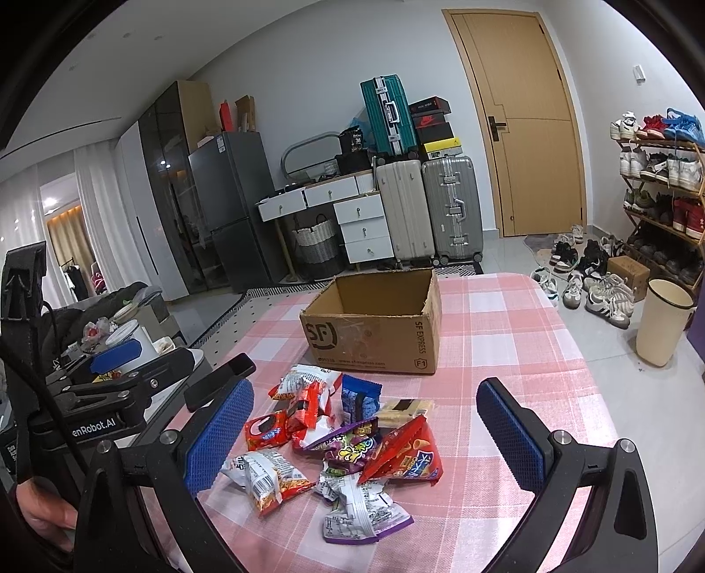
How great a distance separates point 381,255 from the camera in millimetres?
1983

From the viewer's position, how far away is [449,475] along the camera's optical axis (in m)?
0.237

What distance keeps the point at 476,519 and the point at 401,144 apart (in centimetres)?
190.5

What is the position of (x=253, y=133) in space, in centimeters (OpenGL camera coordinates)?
(-103.7, 159.4, -197.6)

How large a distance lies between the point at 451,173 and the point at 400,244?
2.066ft

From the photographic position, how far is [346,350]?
0.406m

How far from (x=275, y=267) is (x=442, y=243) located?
4.675 feet

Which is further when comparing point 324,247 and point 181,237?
point 181,237

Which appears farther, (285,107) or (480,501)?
(285,107)

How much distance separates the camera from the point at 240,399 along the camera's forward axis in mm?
98

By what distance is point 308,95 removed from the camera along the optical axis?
1.826 m

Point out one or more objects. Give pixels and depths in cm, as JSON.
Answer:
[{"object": "box", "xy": [375, 326], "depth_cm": 36.6}]

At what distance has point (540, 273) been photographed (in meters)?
1.171

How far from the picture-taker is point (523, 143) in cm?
167.3

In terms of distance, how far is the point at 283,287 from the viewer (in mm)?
2238

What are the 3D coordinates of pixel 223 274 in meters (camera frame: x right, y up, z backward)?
(-1.475, 0.327, -2.537)

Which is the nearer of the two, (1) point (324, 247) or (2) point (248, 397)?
(2) point (248, 397)

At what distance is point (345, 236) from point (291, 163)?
94.5 centimetres
